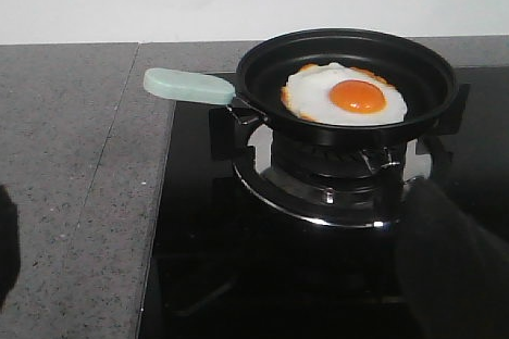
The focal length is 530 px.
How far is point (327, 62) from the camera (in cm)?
48.9
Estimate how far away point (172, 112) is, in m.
0.548
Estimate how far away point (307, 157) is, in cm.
41.5
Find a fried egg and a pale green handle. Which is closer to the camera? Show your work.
Fried egg: at (331, 95), depth ≈ 41.3 cm
Pale green handle: at (170, 84), depth ≈ 34.1 cm
Compare the depths: 34.1 < 41.3
Closer to the camera: pale green handle
